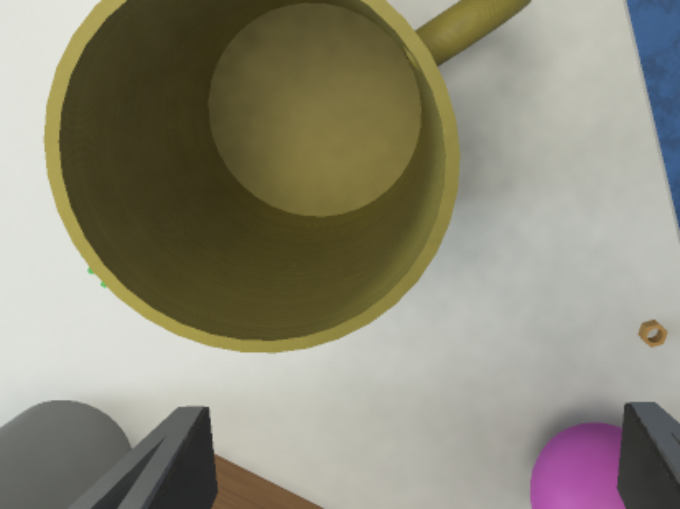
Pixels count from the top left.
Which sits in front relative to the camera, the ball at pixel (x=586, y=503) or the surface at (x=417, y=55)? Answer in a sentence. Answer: Looking at the ball at pixel (x=586, y=503) and the surface at (x=417, y=55), what sits nearer the lens is the surface at (x=417, y=55).
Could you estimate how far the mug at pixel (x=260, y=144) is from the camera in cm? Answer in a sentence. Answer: The distance from the camera to the mug at pixel (x=260, y=144) is 24.3 cm.
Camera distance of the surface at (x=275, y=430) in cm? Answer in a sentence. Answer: Seen from the camera, the surface at (x=275, y=430) lies at a depth of 28.6 cm.
